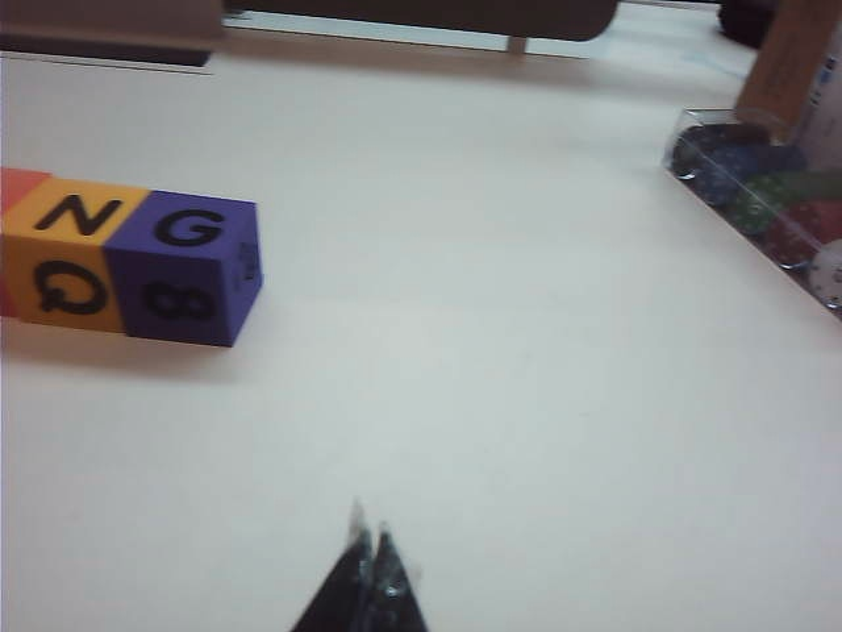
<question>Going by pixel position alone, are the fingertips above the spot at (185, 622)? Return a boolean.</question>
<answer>true</answer>
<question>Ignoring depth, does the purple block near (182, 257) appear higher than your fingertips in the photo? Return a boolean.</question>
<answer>true</answer>
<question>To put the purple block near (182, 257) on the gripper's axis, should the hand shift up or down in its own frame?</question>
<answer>down</answer>
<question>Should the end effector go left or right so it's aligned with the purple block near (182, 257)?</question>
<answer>left</answer>
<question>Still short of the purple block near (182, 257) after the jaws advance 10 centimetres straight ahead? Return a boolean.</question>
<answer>true</answer>
